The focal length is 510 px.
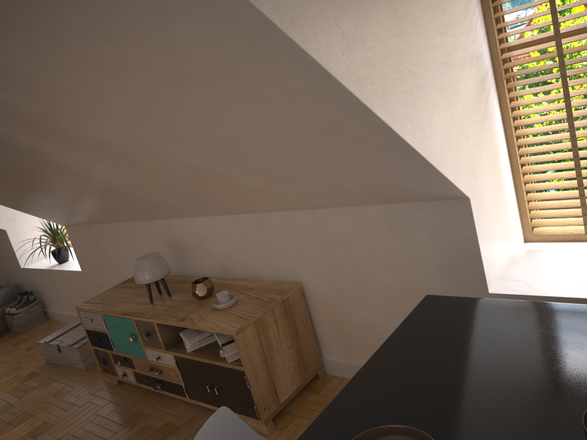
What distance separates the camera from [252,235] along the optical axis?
3.20 m

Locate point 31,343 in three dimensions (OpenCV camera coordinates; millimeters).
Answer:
(-2656, 1470, 5144)

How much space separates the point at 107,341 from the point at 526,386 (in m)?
3.11

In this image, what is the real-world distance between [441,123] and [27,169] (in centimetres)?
249

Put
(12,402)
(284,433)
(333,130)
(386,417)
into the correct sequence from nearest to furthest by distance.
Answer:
(386,417) < (333,130) < (284,433) < (12,402)

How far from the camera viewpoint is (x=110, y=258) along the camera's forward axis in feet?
14.6

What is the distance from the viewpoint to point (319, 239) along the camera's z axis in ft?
9.40

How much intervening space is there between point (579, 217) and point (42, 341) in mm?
4340

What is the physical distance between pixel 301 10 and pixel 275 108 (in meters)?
0.42

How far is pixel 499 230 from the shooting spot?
249 centimetres

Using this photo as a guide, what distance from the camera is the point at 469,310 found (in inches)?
64.4

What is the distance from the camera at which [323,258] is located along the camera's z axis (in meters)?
2.89

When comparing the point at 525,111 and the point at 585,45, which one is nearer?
the point at 585,45

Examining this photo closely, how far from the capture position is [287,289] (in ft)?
9.82

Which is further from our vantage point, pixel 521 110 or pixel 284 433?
pixel 284 433

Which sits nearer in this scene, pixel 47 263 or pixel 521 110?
pixel 521 110

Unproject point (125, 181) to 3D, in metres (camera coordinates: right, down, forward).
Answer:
(-0.99, -0.10, 2.99)

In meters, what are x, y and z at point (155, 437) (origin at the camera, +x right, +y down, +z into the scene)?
(-0.82, 1.42, 3.01)

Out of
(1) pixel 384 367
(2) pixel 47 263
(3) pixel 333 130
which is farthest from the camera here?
(2) pixel 47 263

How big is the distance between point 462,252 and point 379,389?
116 centimetres

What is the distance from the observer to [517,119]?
8.61ft

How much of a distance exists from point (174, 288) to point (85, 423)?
104 centimetres

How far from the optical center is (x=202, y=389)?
119 inches
